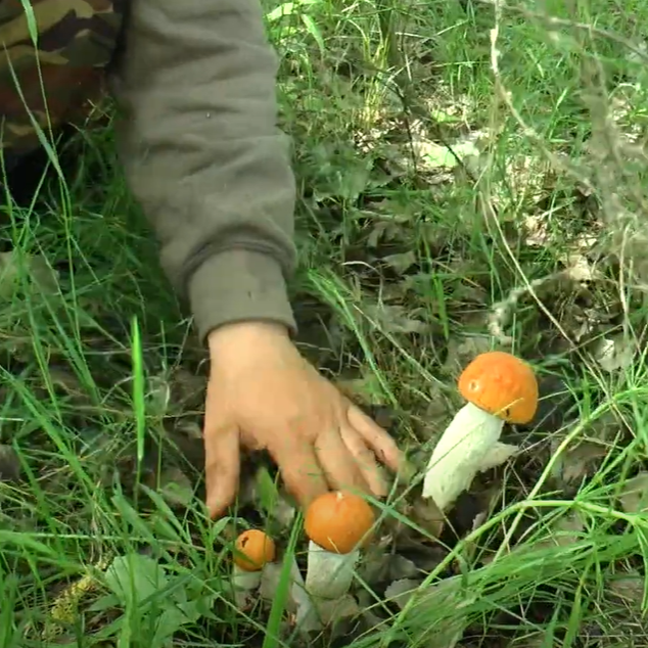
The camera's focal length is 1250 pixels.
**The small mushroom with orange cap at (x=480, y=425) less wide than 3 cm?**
No.

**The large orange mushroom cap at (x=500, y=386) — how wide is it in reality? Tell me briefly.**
4.9 cm, roughly.

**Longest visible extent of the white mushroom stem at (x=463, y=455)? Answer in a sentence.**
That's around 7.1 cm.

